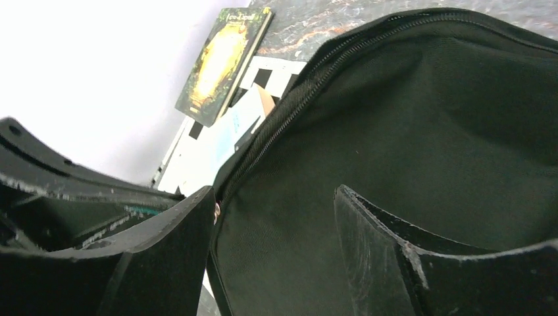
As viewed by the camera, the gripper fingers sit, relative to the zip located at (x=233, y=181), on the right.
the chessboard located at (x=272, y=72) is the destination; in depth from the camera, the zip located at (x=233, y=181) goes farther
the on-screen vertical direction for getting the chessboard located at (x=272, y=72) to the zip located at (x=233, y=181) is down
